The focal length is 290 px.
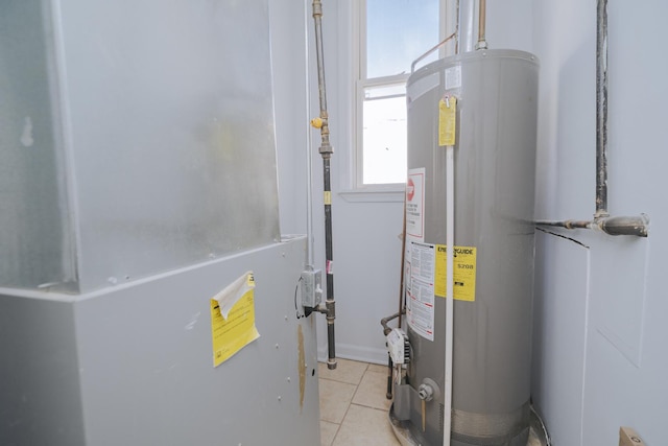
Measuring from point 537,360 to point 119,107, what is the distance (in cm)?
153

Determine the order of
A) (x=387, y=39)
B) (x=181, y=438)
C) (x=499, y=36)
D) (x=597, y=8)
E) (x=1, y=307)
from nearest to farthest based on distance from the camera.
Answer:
(x=1, y=307), (x=181, y=438), (x=597, y=8), (x=499, y=36), (x=387, y=39)

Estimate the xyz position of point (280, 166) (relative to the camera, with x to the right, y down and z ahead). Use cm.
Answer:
(-30, -32, 163)

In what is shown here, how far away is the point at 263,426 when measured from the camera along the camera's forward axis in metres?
0.65

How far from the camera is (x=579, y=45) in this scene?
85cm

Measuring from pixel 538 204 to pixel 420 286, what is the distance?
0.63m

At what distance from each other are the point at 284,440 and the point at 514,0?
1.99 metres

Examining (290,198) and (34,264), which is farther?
(290,198)

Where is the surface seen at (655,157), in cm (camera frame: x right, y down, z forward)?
(57, -12, 51)

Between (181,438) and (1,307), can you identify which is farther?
(181,438)

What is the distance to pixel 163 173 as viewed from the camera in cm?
44

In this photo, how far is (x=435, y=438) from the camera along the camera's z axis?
102 cm

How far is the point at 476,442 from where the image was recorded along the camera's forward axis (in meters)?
0.96

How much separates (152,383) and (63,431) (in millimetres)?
93

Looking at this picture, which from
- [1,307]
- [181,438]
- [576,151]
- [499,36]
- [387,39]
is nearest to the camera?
[1,307]

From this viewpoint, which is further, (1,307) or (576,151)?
(576,151)

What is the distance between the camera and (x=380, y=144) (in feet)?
5.79

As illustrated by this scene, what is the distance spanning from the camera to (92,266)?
348mm

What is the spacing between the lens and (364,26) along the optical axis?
1.71 metres

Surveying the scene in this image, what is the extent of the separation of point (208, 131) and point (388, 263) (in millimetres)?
1352

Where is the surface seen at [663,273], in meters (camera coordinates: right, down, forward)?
(0.55, 0.08, 0.49)

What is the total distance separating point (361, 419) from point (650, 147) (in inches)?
53.2

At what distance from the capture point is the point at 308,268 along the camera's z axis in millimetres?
868
